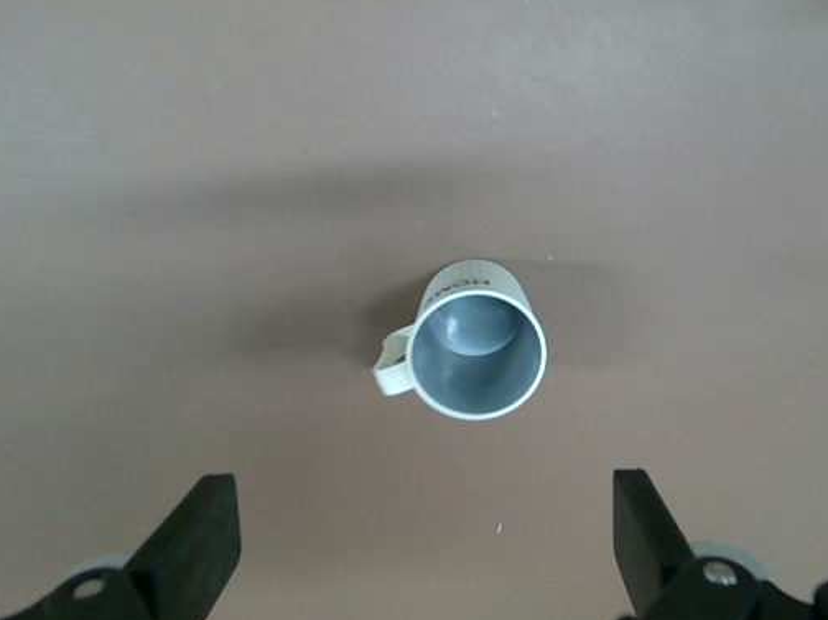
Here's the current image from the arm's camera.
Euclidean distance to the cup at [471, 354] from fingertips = 31 cm
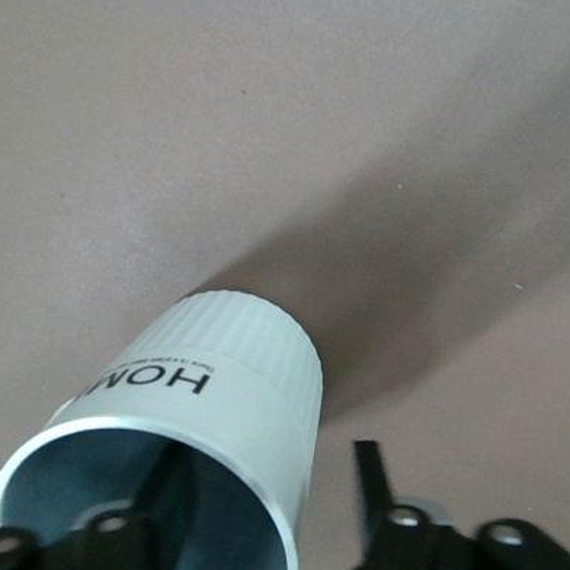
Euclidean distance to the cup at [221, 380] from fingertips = 4 cm
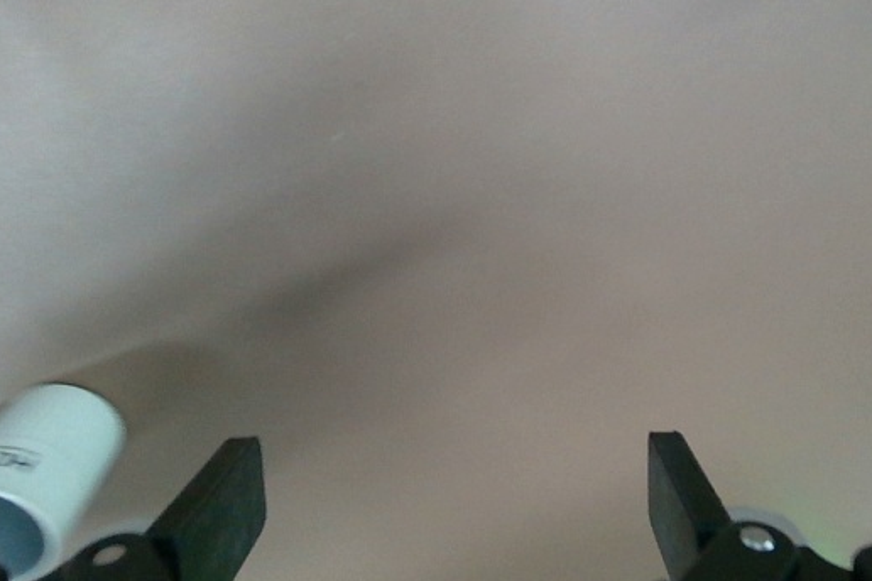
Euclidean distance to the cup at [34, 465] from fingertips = 37 cm
